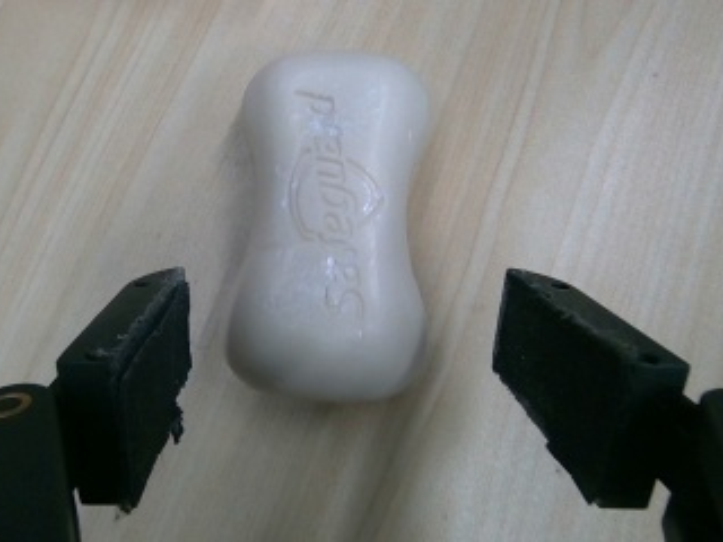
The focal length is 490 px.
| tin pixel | not found |
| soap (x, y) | (335, 220) |
